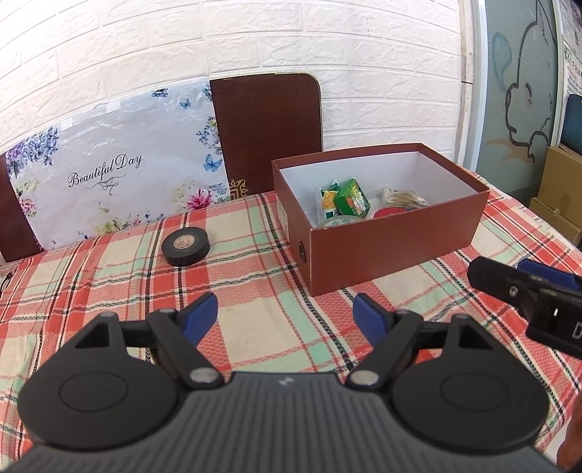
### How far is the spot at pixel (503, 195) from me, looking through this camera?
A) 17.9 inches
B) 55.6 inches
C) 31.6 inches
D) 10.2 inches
A)

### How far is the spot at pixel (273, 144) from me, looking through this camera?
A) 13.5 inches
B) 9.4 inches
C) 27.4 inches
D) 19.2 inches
D)

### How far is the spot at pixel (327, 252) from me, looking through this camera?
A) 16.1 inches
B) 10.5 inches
B)

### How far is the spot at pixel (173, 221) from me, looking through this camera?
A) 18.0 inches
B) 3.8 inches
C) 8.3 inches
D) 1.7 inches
A)

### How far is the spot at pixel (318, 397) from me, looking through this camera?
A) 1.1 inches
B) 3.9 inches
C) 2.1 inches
C)

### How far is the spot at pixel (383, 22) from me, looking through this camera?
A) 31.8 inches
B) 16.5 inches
B)

